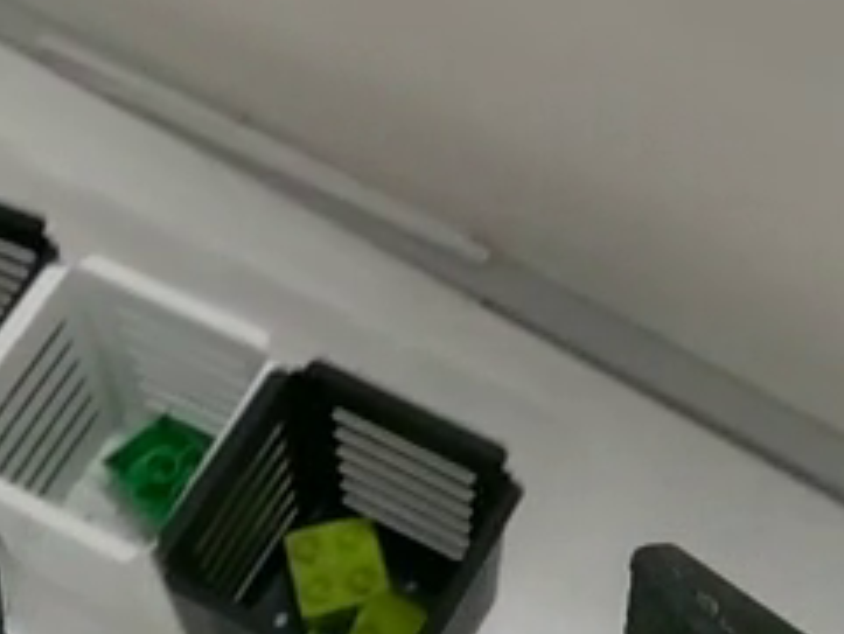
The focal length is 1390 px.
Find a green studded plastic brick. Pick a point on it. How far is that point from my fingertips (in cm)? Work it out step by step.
Where the fingertips would meet: pixel (315, 581), depth ≈ 14.9 cm
Green studded plastic brick: pixel (159, 460), depth ≈ 50.9 cm
Ahead = object depth - fingertip depth = 50.9 - 14.9 = 36.0 cm
Right of the fingertips ≈ -7.0 cm
Down from the fingertips ≈ 0.2 cm
Total distance = sqrt(ahead^2 + right^2 + down^2) = sqrt(36.0^2 + (-7.0)^2 + 0.2^2) = 36.7 cm
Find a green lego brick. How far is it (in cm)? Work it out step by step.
Location: (337, 565)
Edge pixels: (290, 580), (382, 557)
Size in pixels = sqrt((382 - 290)^2 + (580 - 557)^2) = 95 px
True size ≈ 3.3 cm
Depth = focal length * true size / size in pixels = 1390 * 3.3 / 95 = 48.3 cm
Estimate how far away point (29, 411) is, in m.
0.463
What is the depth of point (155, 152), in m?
0.604
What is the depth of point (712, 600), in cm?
12.2
